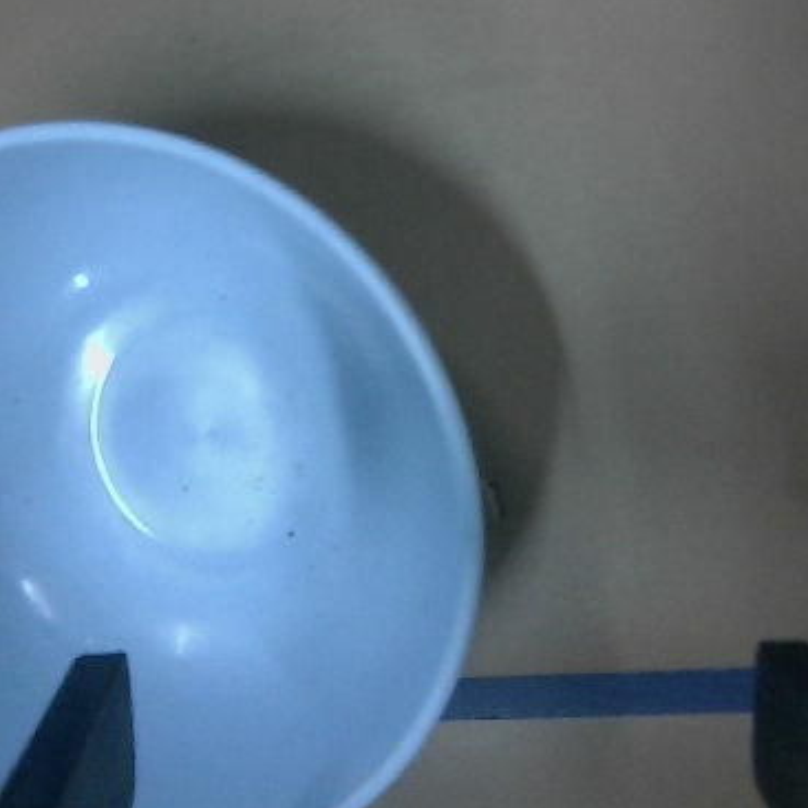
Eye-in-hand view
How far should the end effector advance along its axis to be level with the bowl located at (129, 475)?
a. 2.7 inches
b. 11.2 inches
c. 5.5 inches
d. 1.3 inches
a. 2.7 inches

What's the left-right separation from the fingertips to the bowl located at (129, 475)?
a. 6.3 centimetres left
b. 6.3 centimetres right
a. 6.3 centimetres left

